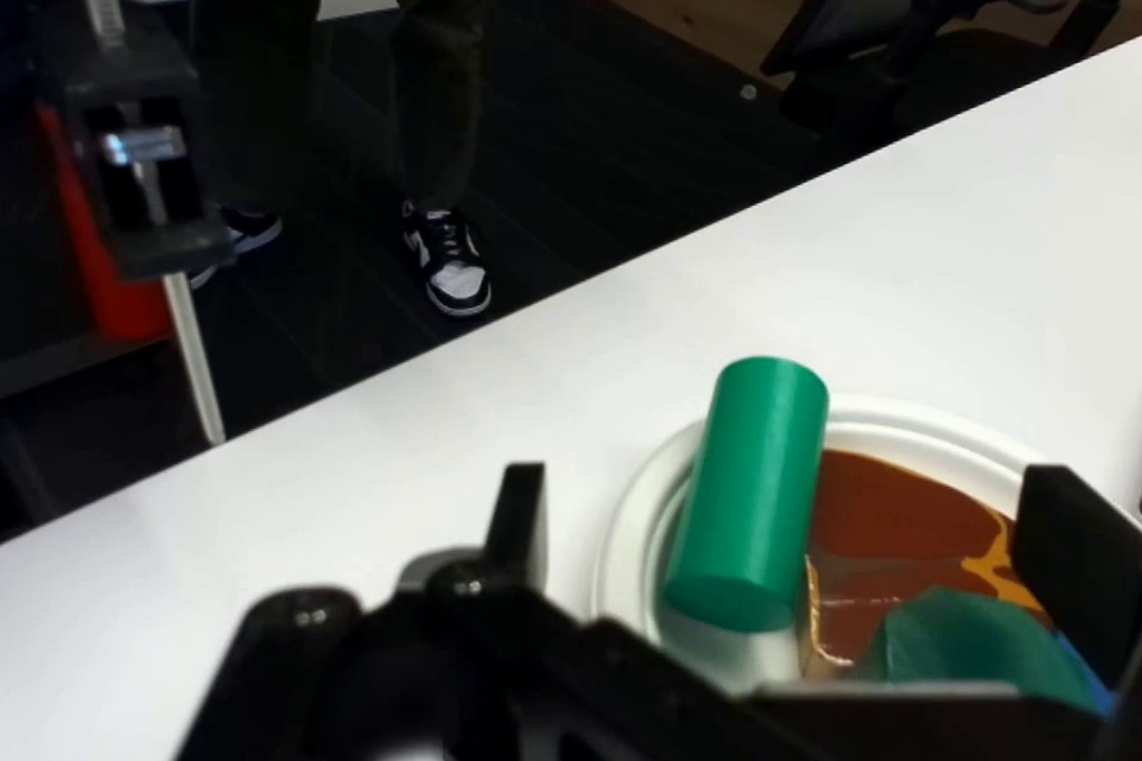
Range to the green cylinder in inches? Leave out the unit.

7.3

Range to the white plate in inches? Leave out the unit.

9.8

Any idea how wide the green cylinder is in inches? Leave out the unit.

1.1

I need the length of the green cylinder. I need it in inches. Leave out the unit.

2.6

